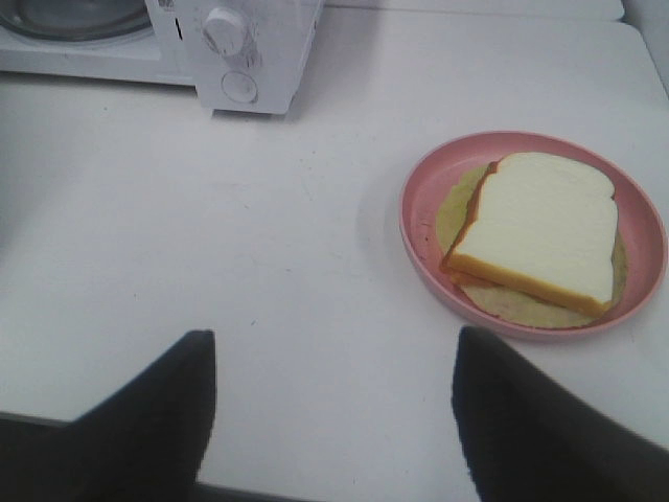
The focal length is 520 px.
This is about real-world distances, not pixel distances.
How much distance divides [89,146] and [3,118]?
0.116 m

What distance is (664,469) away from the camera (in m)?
0.067

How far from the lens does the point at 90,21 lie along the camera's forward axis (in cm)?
58.0

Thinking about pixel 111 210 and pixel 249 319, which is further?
pixel 111 210

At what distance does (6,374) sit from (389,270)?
0.301m

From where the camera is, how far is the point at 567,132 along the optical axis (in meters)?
0.541

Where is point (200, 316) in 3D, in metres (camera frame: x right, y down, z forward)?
(-0.106, 0.068, 0.414)

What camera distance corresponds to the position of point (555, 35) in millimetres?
654

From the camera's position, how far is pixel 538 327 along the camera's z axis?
38.5 cm

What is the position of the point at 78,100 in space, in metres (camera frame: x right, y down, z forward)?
(-0.284, -0.145, 0.587)

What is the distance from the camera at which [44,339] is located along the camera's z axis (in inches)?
15.94

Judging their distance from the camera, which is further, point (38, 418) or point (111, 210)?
point (111, 210)

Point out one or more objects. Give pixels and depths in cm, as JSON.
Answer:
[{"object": "sandwich", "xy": [538, 230], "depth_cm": 39.5}, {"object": "pink round plate", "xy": [422, 224], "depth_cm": 46.2}]

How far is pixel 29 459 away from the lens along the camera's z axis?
6.8 centimetres

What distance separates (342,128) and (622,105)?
0.302 meters

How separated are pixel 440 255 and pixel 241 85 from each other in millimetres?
258

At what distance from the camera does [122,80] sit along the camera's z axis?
1.888 ft

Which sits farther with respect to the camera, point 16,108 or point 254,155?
point 16,108
